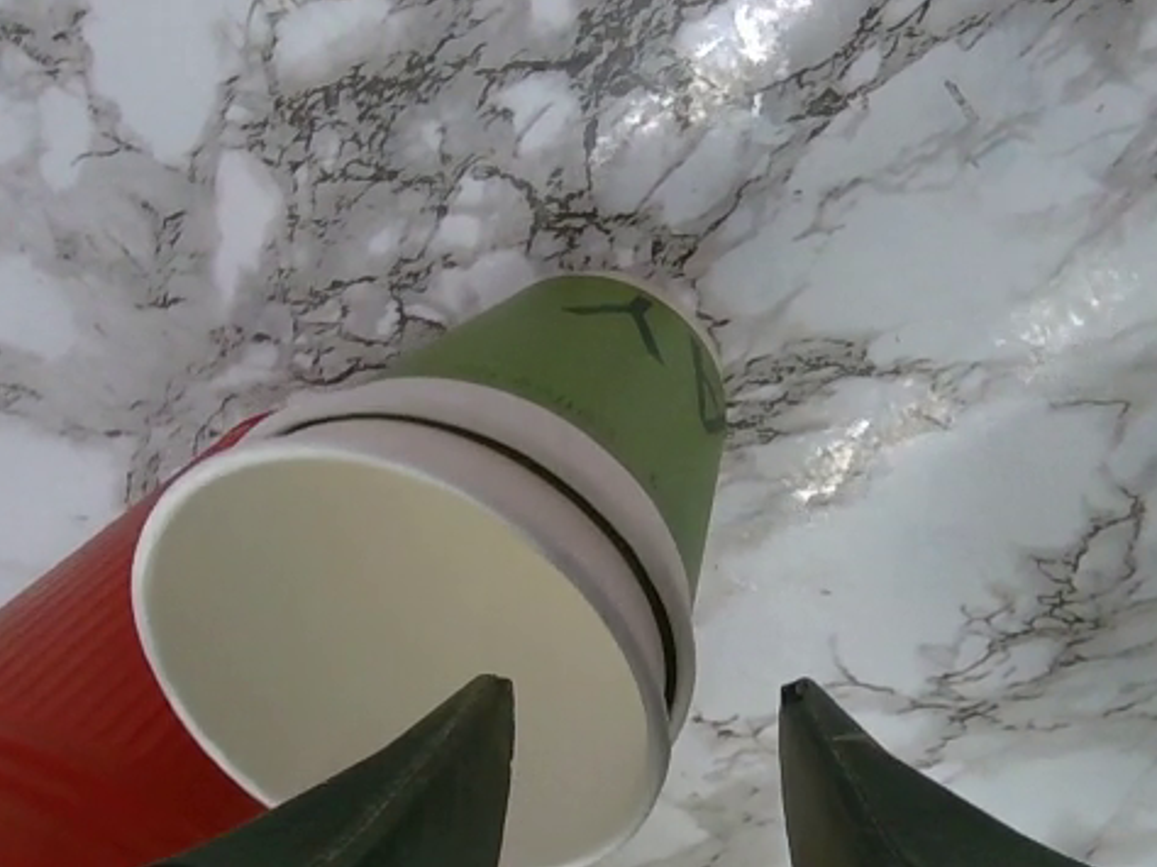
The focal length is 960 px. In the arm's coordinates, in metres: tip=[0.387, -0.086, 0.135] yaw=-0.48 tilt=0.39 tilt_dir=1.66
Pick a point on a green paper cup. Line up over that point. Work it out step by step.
Green paper cup: at (491, 509)
Spot straight below the gripper: (644, 696)
Offset right in the picture ≈ -0.017 m
Offset up in the picture ≈ 0.035 m
Picture right, in the arm's axes = (cos(yaw), sin(yaw)) = (cos(-0.48), sin(-0.48)) = (0.887, -0.462)
Picture up, in the arm's axes = (-sin(yaw), cos(yaw)) = (0.462, 0.887)
Move = offset right × picture right + offset up × picture up = -0.017 × (0.887, -0.462) + 0.035 × (0.462, 0.887) = (0.001, 0.039) m
Goal = tip + move = (0.387, -0.086) + (0.001, 0.039) = (0.388, -0.047) m
Distance to move = √(0.001² + 0.039²) = 0.039 m
Lined up to begin with (within 0.02 m)? 0.039 ≥ 0.02, so no
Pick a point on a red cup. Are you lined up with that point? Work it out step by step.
Red cup: at (52, 770)
Spot straight below the gripper: (644, 696)
Offset right in the picture ≈ -0.103 m
Offset up in the picture ≈ -0.021 m
Picture right, in the arm's axes = (cos(yaw), sin(yaw)) = (cos(-0.48), sin(-0.48)) = (0.887, -0.462)
Picture up, in the arm's axes = (-sin(yaw), cos(yaw)) = (0.462, 0.887)
Move = offset right × picture right + offset up × picture up = -0.103 × (0.887, -0.462) + (-0.021) × (0.462, 0.887) = (-0.101, 0.029) m
Goal = tip + move = (0.387, -0.086) + (-0.101, 0.029) = (0.286, -0.057) m
Distance to move = √((-0.101)² + 0.029²) = 0.105 m
Lined up (within 0.02 m)? 0.105 ≥ 0.02, so no
